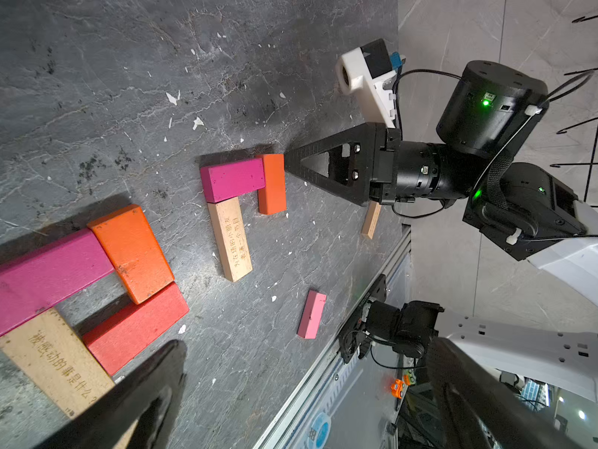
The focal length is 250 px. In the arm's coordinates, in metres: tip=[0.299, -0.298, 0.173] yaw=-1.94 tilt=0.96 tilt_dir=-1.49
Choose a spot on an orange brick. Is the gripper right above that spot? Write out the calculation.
Orange brick: pixel (123, 231)
Spot straight below the gripper: (155, 277)
Gap right in the picture ≈ -0.018 m
Gap up in the picture ≈ 0.035 m
Picture right, in the arm's axes = (cos(yaw), sin(yaw)) = (cos(-1.94), sin(-1.94)) = (-0.361, -0.933)
Picture up, in the arm's axes = (-sin(yaw), cos(yaw)) = (0.933, -0.361)
Move = gap right × picture right + gap up × picture up = -0.018 × (-0.361, -0.933) + 0.035 × (0.933, -0.361) = (0.039, 0.004) m
Goal = tip + move = (0.299, -0.298) + (0.039, 0.004) = (0.338, -0.294) m
Distance to move = √(0.039² + 0.004²) = 0.039 m
Lined up (within 0.02 m)? 0.039 ≥ 0.02, so no
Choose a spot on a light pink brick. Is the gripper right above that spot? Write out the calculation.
Light pink brick: pixel (315, 303)
Spot straight below the gripper: (155, 277)
Gap right in the picture ≈ 0.202 m
Gap up in the picture ≈ -0.090 m
Picture right, in the arm's axes = (cos(yaw), sin(yaw)) = (cos(-1.94), sin(-1.94)) = (-0.361, -0.933)
Picture up, in the arm's axes = (-sin(yaw), cos(yaw)) = (0.933, -0.361)
Move = gap right × picture right + gap up × picture up = 0.202 × (-0.361, -0.933) + (-0.090) × (0.933, -0.361) = (-0.157, -0.156) m
Goal = tip + move = (0.299, -0.298) + (-0.157, -0.156) = (0.142, -0.454) m
Distance to move = √((-0.157)² + (-0.156)²) = 0.221 m
Lined up (within 0.02 m)? 0.221 ≥ 0.02, so no
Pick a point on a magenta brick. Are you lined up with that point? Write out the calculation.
Magenta brick: pixel (233, 180)
Spot straight below the gripper: (155, 277)
Gap right in the picture ≈ 0.066 m
Gap up in the picture ≈ 0.067 m
Picture right, in the arm's axes = (cos(yaw), sin(yaw)) = (cos(-1.94), sin(-1.94)) = (-0.361, -0.933)
Picture up, in the arm's axes = (-sin(yaw), cos(yaw)) = (0.933, -0.361)
Move = gap right × picture right + gap up × picture up = 0.066 × (-0.361, -0.933) + 0.067 × (0.933, -0.361) = (0.039, -0.086) m
Goal = tip + move = (0.299, -0.298) + (0.039, -0.086) = (0.338, -0.384) m
Distance to move = √(0.039² + (-0.086)²) = 0.094 m
Lined up (within 0.02 m)? 0.094 ≥ 0.02, so no
